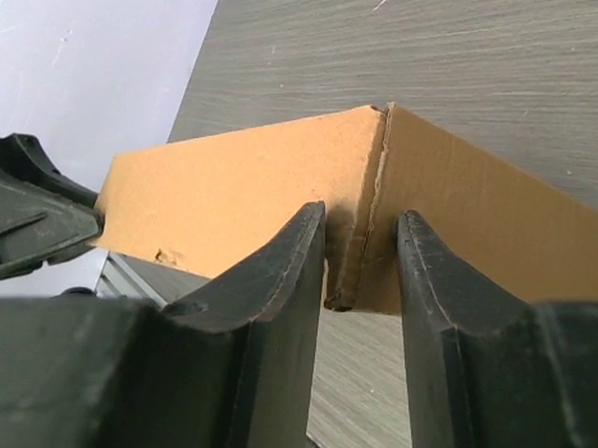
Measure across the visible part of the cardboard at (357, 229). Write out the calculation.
Actual span ≈ 5.8 cm
Endpoints: (350, 110), (363, 308)
Apparent span = √((363 − 350)² + (308 − 110)²) = 198 px
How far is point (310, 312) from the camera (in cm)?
11.0
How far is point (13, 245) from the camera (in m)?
0.305
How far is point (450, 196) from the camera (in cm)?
15.8
